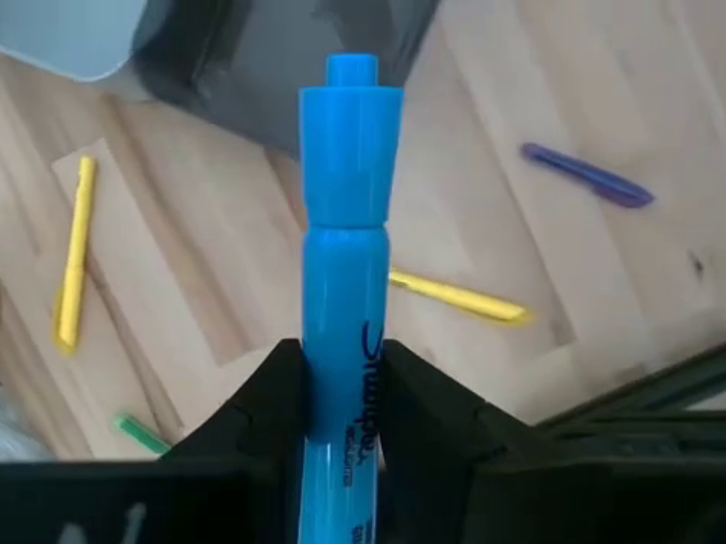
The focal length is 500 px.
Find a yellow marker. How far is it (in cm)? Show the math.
Position in the image: (71, 293)
Edges: (63, 351), (85, 156)
Span in pixels = √((85 - 63)² + (351 - 156)²) = 196 px
Physical span ≈ 13.6 cm
Depth = focal length · physical span / span in pixels = 500 · 13.6 / 196 = 34.7 cm
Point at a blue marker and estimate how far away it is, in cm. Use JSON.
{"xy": [349, 109], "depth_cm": 8.2}
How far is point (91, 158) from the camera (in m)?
0.335
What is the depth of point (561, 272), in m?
0.333
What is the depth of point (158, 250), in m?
0.343
